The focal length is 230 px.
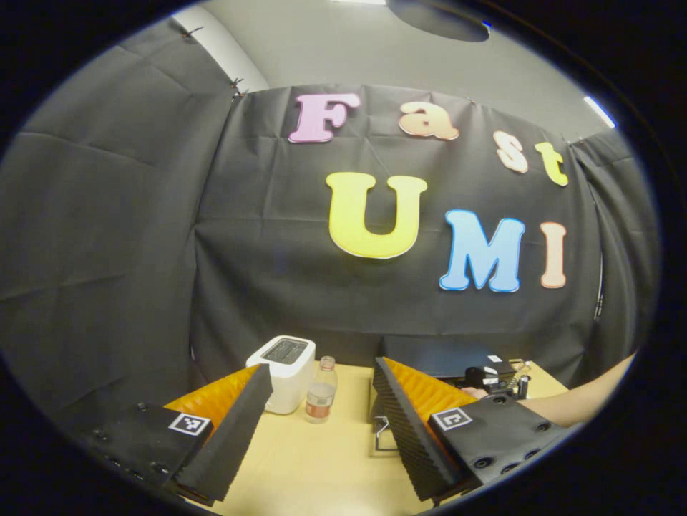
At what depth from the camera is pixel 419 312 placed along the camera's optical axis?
734mm

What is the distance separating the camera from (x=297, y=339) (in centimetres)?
63.2

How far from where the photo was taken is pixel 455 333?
72.7 cm

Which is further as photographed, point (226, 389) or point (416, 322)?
point (416, 322)

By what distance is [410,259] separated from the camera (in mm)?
742

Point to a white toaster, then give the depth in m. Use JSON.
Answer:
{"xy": [283, 373], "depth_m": 0.426}

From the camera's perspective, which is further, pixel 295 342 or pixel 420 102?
pixel 420 102

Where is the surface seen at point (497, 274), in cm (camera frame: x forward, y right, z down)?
(71.0, 57.8, 6.6)

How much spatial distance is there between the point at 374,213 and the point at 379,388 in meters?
0.718

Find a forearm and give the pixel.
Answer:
[579,400]

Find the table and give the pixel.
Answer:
(315, 466)

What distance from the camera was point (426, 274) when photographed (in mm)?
736

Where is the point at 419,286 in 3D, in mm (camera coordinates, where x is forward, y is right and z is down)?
(736, 258, 106)

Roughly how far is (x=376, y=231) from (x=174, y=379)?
38.88 inches

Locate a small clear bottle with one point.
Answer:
(322, 395)

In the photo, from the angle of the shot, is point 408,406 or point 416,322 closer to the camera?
point 408,406

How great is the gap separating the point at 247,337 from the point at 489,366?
82.5 centimetres

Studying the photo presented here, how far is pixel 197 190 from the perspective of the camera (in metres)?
0.729

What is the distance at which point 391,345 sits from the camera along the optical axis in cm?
56.8

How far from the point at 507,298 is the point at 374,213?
2.092ft

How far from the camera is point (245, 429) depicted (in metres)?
0.072
